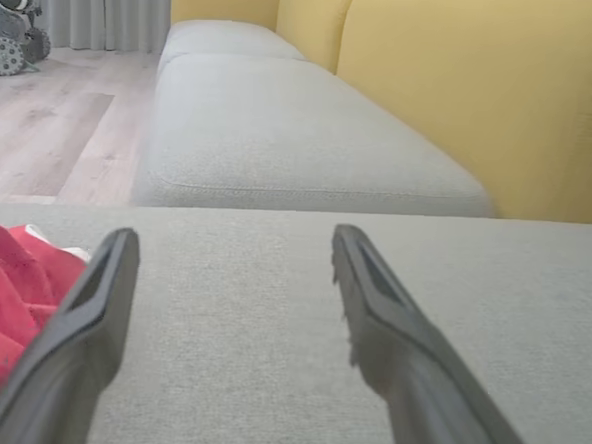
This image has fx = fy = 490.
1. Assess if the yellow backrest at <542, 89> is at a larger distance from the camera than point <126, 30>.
Nope
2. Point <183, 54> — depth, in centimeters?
I'd estimate 163.4 cm.
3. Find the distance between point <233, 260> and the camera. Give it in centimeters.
About 43.1 cm.
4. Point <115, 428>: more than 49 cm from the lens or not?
Nope
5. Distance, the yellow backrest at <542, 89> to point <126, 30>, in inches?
It comes to 131.6 in.
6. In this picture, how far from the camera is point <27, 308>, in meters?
Roughly 0.229 m from the viewpoint.
